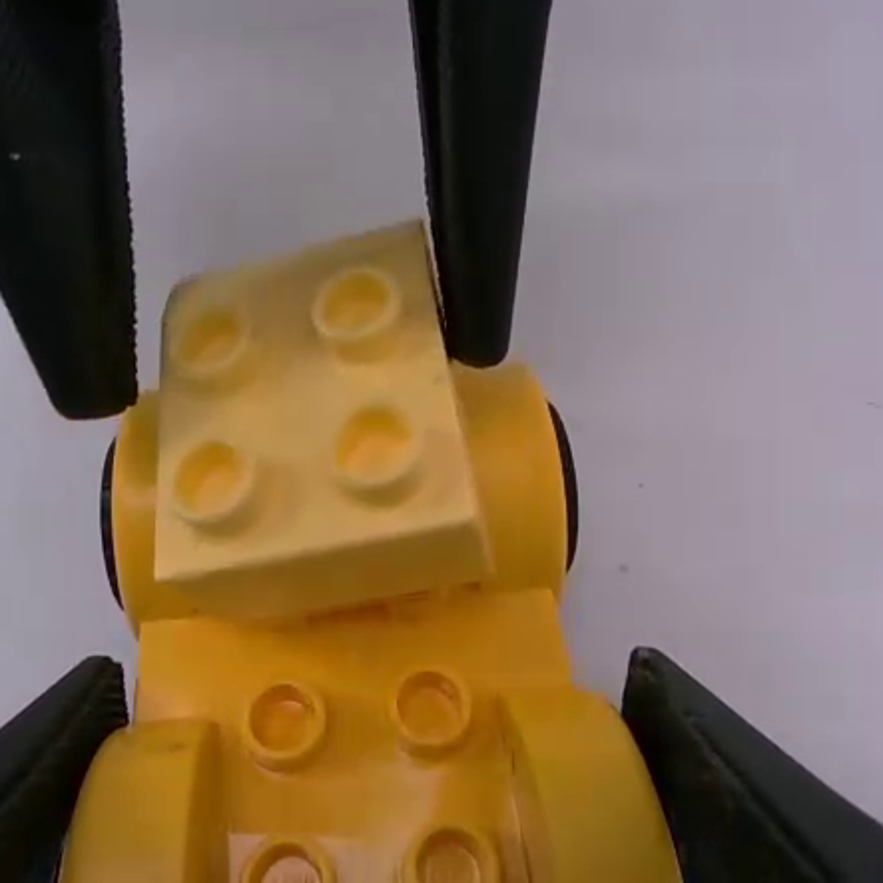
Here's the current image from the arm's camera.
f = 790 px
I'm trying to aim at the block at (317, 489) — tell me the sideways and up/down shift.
Left 0.6 cm, up 3.1 cm.
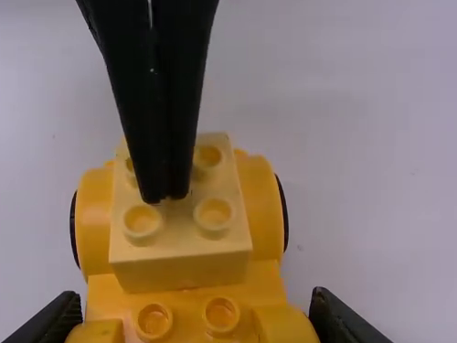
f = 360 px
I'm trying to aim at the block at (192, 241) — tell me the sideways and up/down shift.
Left 0.1 cm, up 2.8 cm.
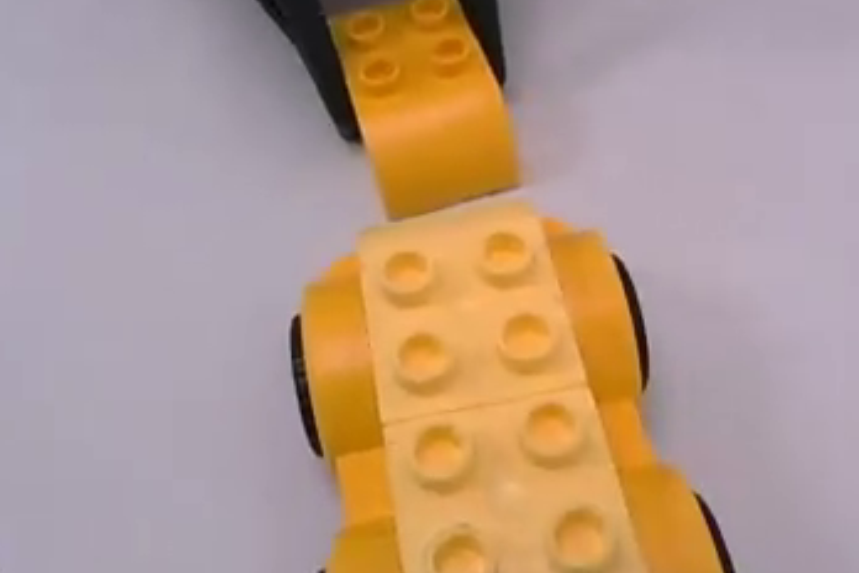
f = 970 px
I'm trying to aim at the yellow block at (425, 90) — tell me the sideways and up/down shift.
Left 0.7 cm, up 0.3 cm.
